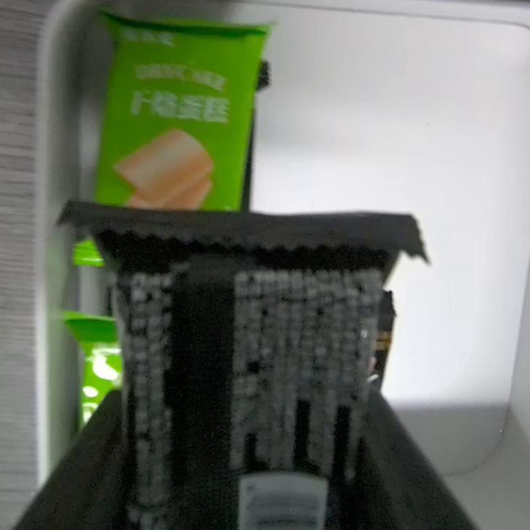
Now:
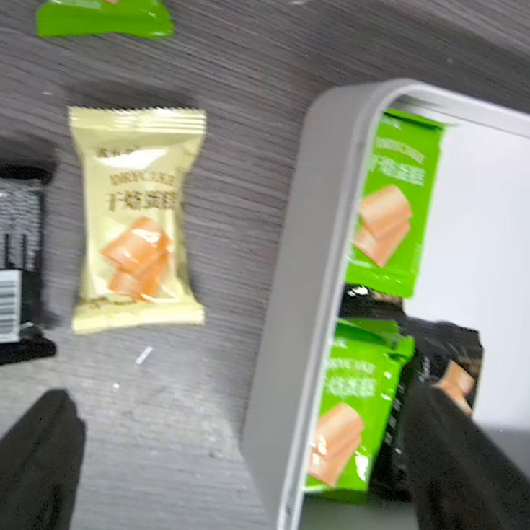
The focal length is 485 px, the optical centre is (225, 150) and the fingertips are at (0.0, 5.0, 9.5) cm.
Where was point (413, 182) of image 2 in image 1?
[211, 119]
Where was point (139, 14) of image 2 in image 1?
out of view
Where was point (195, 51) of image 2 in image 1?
out of view
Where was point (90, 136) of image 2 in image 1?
out of view
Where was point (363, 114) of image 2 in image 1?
[55, 38]
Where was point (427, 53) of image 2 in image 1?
out of view
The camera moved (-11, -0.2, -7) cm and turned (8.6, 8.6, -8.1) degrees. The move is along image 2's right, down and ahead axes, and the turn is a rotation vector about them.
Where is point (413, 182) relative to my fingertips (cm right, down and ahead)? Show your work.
Same point in image 1: (211, 119)
Lens distortion: small
Without the rotation = (211, 119) rotated by (-8.6, -8.6, 8.1) degrees = (137, 185)
Parallax in x = 137 - 413 = -276 px
Pixels from centre = 137 - 225 = -88 px
Depth = (focal length · move right - pixels from centre · move ahead) / parallax = (485 · (-11) - (-88) · (-7)) / (-276) = (-5335 - 616) / (-276) = -5951 / (-276) = 21.6 cm
Right of the camera = (x - centre x) · depth / focal length = (413 - 225) · 21.6 / 485 = 8.4 cm
Down from the camera = (y - centre y) · depth / focal length = (182 - 150) · 21.6 / 485 = 1.4 cm
Offset = (right, down, depth) - fingertips = (8.4, 1.4, 21.6) - (0.0, 5.0, 9.5) = (8.4, -3.6, 12.1) cm
Between the fingers? no
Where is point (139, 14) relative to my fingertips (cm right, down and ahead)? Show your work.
Same point in image 1: out of view, so can't triangulate
Depth by eye ≈ 19.9 cm
Right of the camera ≈ -3.5 cm
Down from the camera ≈ -5.2 cm
Offset = (right, down, depth) - fingertips = (-3.5, -5.2, 19.9) - (0.0, 5.0, 9.5) = (-3.5, -10.2, 10.4) cm
Between the fingers? no
